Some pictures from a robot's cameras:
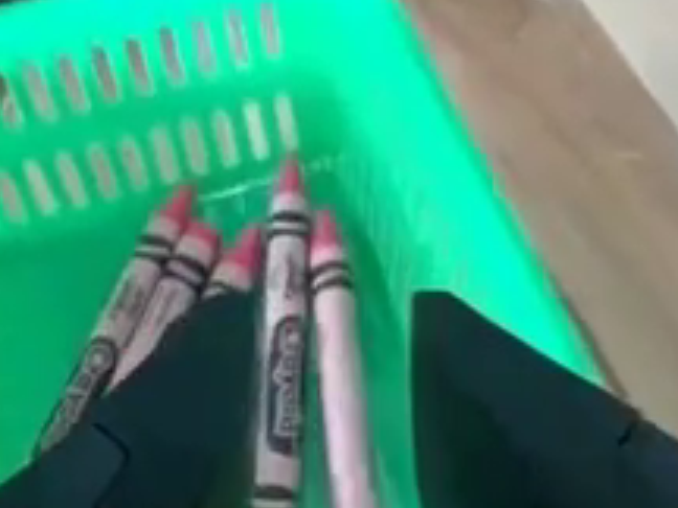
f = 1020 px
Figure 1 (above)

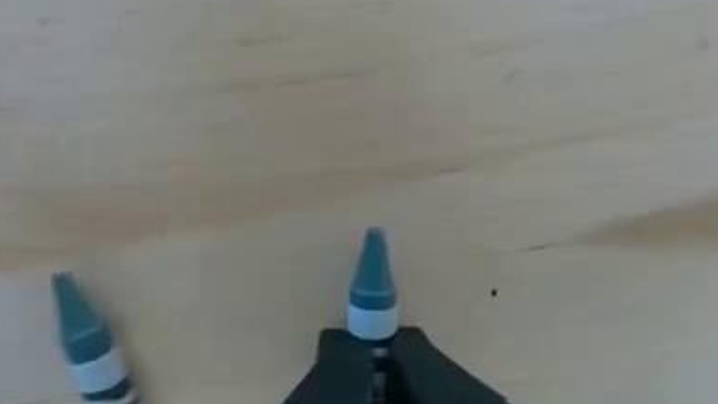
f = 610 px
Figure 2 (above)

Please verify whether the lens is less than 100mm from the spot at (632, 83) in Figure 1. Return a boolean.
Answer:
false
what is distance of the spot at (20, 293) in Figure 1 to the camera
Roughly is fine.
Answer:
221mm.
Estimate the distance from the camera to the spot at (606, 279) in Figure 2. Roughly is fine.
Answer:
I'd estimate 102mm.
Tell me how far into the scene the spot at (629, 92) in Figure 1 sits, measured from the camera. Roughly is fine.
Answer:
Close to 248mm.
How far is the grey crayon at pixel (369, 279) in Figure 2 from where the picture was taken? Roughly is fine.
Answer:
96mm, roughly.
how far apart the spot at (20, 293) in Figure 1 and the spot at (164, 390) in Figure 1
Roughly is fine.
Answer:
Straight line: 152mm.
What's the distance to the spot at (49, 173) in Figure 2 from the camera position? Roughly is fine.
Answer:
Approximately 90mm.
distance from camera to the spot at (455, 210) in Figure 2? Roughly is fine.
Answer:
Depth: 97mm.
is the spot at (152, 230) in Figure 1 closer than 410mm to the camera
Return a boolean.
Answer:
true
